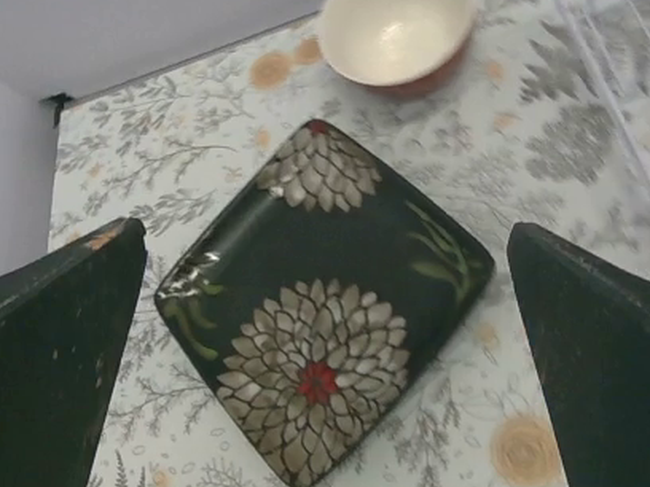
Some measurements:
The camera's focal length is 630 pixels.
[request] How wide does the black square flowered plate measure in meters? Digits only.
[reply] 0.193
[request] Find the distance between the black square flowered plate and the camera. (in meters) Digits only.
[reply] 0.441
